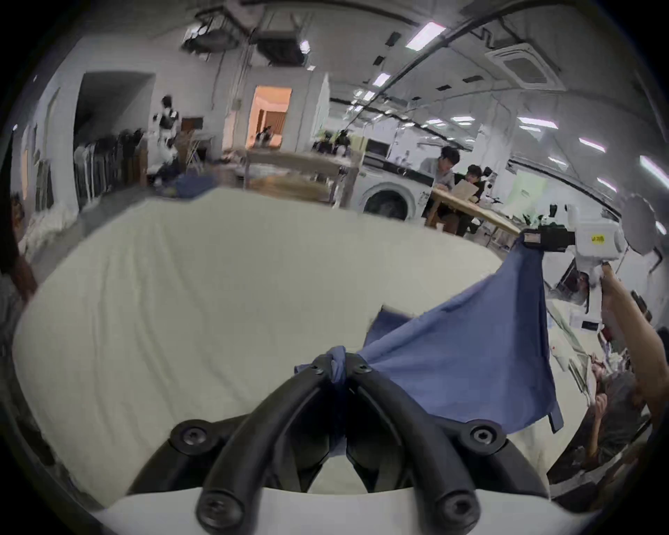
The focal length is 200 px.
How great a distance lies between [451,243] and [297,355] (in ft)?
3.192

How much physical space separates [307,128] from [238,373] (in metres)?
6.319

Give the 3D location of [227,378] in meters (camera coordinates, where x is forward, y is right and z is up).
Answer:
(0.222, -0.148, -0.154)

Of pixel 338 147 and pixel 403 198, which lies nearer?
pixel 403 198

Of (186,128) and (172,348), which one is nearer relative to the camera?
(172,348)

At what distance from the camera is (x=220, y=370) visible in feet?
0.745

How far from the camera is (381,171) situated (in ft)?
4.098

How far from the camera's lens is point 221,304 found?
319mm

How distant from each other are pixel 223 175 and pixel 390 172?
11.864 ft

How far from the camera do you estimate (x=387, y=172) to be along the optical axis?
4.107ft

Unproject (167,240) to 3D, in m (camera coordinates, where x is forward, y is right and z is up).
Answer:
(0.412, -0.454, 0.074)

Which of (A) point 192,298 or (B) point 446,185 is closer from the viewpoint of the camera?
(A) point 192,298

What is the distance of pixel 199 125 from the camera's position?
3.322 meters

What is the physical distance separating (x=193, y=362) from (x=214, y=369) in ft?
0.115

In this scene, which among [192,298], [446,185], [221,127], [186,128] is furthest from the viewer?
[221,127]

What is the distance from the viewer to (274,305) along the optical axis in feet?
1.159

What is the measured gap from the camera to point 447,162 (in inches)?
69.66

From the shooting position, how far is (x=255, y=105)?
4.351 meters

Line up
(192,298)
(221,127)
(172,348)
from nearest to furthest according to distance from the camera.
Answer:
1. (172,348)
2. (192,298)
3. (221,127)

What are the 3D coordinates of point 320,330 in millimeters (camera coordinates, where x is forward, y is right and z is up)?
(336, -25, -108)

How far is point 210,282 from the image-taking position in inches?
13.83

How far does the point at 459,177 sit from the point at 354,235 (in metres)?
2.201

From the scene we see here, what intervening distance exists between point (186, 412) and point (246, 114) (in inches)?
266.79
